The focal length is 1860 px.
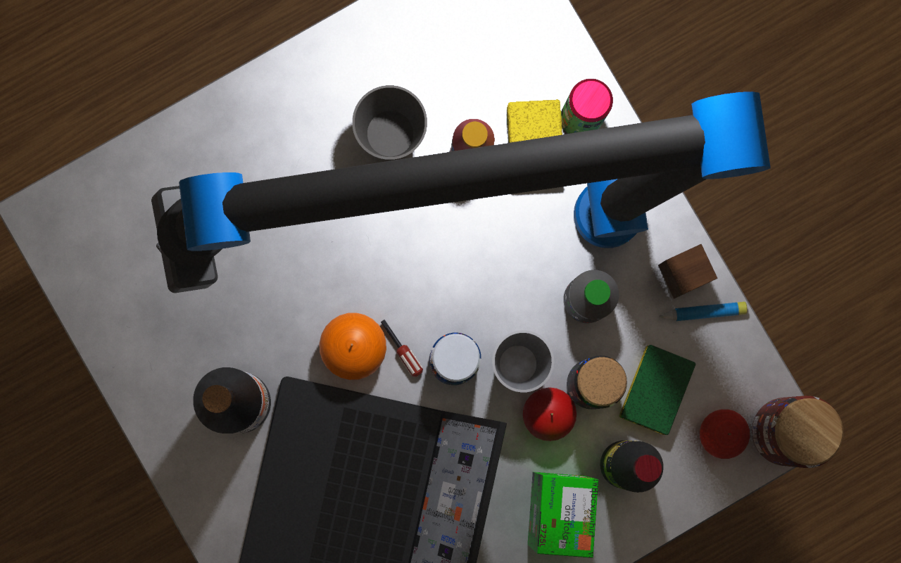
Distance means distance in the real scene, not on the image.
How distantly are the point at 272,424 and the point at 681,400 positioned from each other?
508mm

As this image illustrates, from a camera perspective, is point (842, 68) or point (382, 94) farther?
point (842, 68)

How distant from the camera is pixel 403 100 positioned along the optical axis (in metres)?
2.29

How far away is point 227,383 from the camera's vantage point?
6.842ft

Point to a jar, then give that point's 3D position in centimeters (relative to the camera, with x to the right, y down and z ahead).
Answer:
(597, 383), at (17.3, 12.0, 219.6)

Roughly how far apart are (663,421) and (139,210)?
0.70 m

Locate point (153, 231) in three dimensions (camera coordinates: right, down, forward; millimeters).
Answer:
(-372, -63, 2326)

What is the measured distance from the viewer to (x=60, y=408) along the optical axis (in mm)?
3191

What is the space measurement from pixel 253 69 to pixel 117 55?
0.96 m

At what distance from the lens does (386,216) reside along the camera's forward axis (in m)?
2.33

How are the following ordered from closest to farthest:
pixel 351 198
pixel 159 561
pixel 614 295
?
pixel 351 198, pixel 614 295, pixel 159 561

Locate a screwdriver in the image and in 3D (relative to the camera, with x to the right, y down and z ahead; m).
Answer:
(405, 354), at (-0.056, 0.090, 2.305)

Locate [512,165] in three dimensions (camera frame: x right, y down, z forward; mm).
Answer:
(60, -112, 1794)

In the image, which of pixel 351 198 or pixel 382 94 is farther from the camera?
pixel 382 94

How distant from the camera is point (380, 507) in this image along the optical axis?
229.3 centimetres

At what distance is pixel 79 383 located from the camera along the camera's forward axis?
3195 mm

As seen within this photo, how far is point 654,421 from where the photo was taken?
229.6cm

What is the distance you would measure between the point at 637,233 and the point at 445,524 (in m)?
0.45

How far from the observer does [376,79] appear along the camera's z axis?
234.8cm
